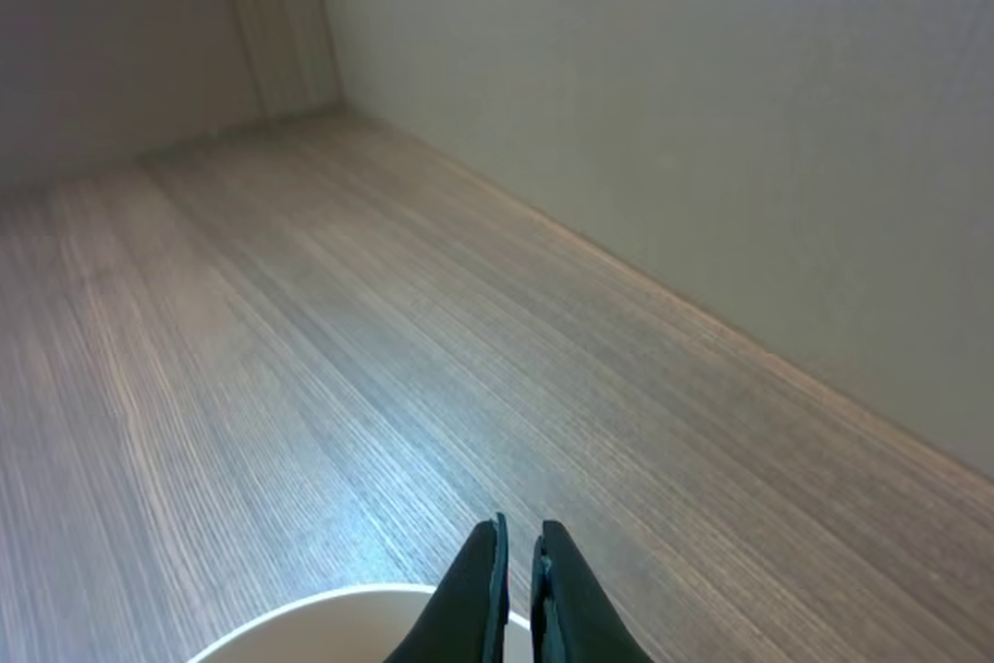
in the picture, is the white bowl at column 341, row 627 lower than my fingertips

yes

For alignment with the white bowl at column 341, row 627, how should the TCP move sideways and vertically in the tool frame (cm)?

6.0 to the left, then 10.1 down

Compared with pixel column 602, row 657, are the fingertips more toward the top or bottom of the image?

top

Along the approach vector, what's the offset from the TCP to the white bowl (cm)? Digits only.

6.6

